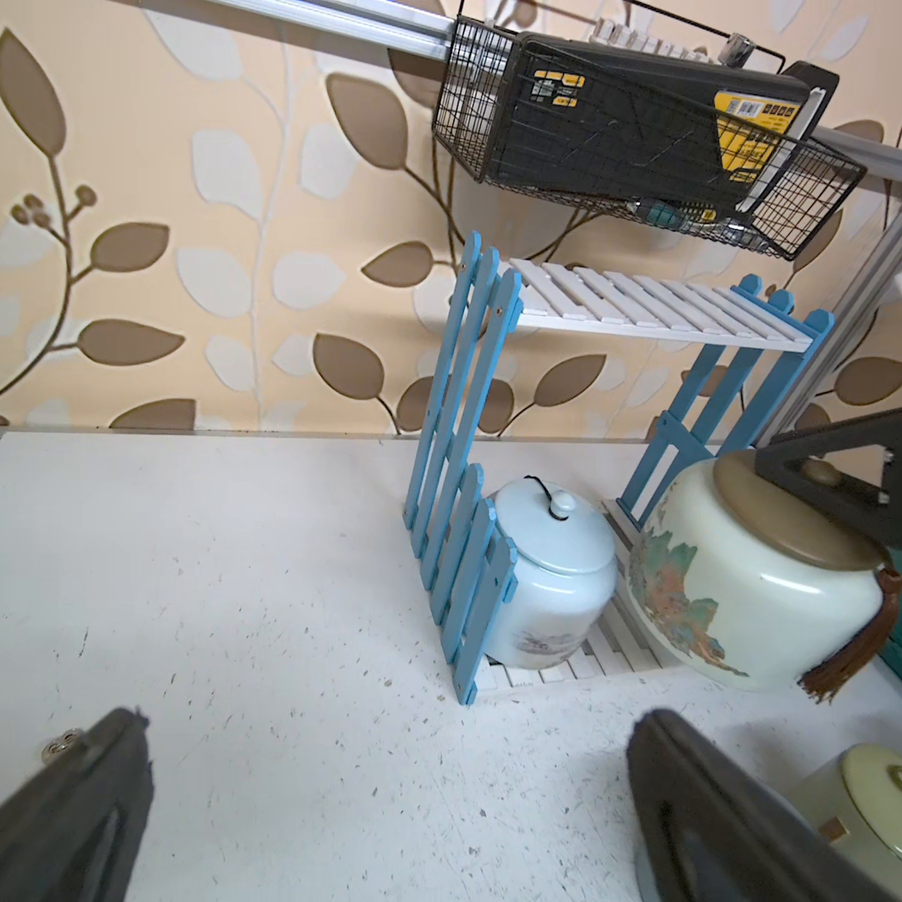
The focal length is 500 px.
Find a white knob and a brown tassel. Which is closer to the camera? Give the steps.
White knob: pixel (564, 502), depth: about 38.7 cm
Brown tassel: pixel (849, 659), depth: about 31.0 cm
Depths: 31.0 < 38.7
Closer: brown tassel
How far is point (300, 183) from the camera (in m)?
0.512
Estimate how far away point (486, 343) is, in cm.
36.3
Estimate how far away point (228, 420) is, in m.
0.646
